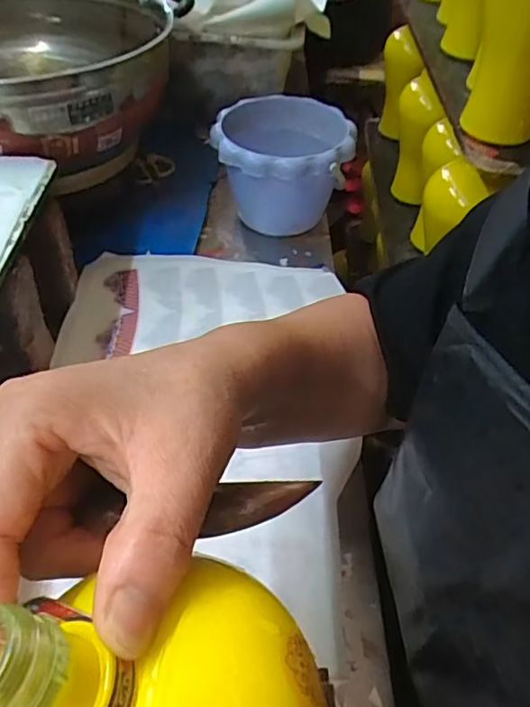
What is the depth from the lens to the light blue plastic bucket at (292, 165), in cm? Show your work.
Edges: (210, 141), (356, 141)
Physical span across the view ≈ 17.4 cm
Apparent span = 356 - 210 = 146 px
Focal length ≈ 550 px
Distance from the camera = focal length × physical span / apparent span = 550 × 17.4 / 146 = 65.5 cm
